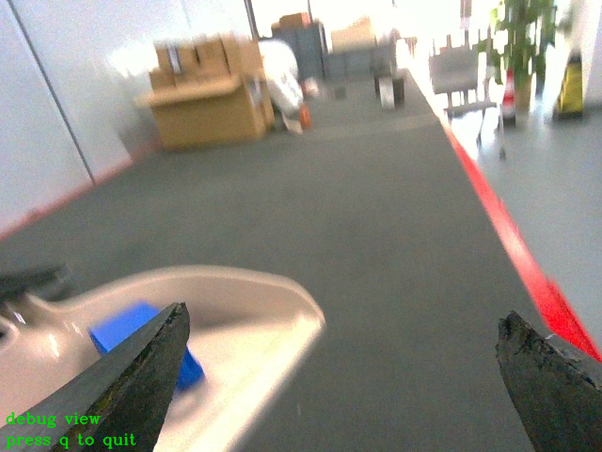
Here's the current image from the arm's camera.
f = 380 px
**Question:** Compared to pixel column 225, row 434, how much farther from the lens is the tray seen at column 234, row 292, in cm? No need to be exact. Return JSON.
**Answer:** {"answer_cm": 9}

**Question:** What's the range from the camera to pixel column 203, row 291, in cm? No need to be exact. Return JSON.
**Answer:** {"answer_cm": 29}

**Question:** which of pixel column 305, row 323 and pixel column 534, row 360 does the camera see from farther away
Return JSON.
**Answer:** {"answer": "pixel column 305, row 323"}

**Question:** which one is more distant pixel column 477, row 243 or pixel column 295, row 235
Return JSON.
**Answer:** {"answer": "pixel column 295, row 235"}

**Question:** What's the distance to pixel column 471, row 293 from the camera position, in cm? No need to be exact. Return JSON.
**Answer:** {"answer_cm": 52}

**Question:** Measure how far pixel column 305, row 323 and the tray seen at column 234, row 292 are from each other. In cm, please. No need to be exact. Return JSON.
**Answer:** {"answer_cm": 6}

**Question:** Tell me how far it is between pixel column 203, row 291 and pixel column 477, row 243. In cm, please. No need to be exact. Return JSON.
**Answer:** {"answer_cm": 50}

